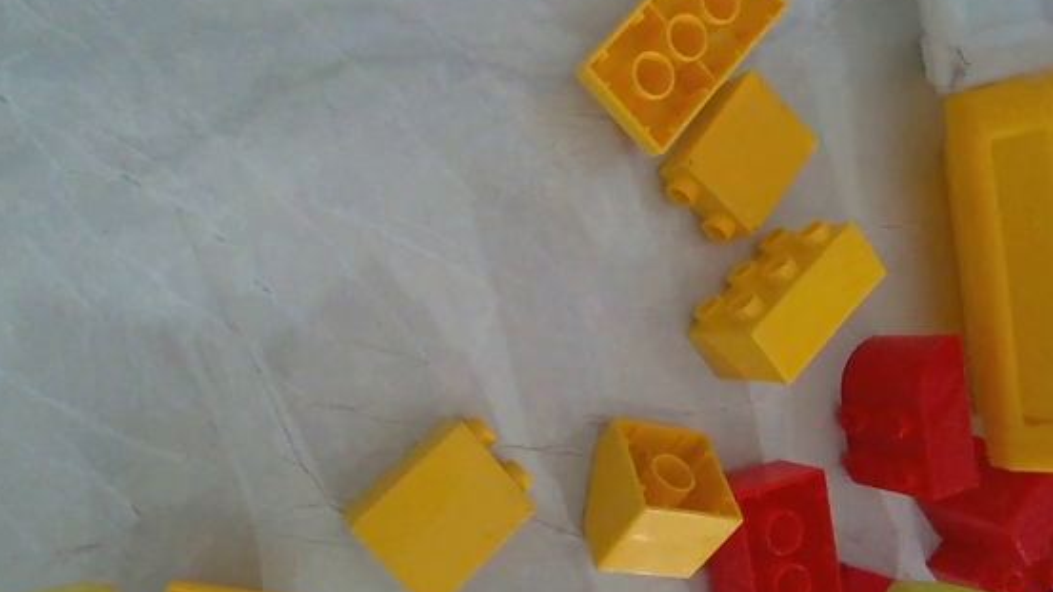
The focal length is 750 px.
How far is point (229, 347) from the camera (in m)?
0.186
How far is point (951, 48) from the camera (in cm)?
22.8
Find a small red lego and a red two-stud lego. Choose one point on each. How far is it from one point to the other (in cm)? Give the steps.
Small red lego: pixel (775, 575), depth: about 21.3 cm
Red two-stud lego: pixel (907, 417), depth: about 22.3 cm
Offset in the image plane: about 6.2 cm
Depth offset = 22.3 - 21.3 = 1.0 cm
Distance = sqrt(offset in the image plane^2 + depth offset^2) = sqrt(6.2^2 + 1.0^2) = 6.3 cm
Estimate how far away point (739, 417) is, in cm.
23.5
